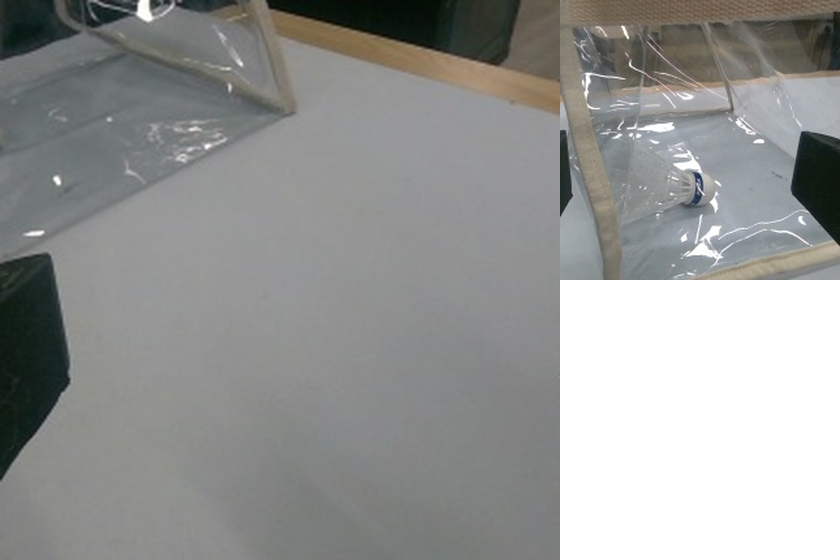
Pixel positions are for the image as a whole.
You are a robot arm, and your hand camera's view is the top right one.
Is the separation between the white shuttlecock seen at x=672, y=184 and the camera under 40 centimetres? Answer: yes
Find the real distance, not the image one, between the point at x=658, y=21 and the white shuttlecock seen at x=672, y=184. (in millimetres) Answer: 158
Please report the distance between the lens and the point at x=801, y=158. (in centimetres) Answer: 11.2
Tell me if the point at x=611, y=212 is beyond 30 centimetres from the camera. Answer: no
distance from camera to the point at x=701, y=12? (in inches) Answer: 4.8
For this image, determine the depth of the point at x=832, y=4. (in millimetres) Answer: 135
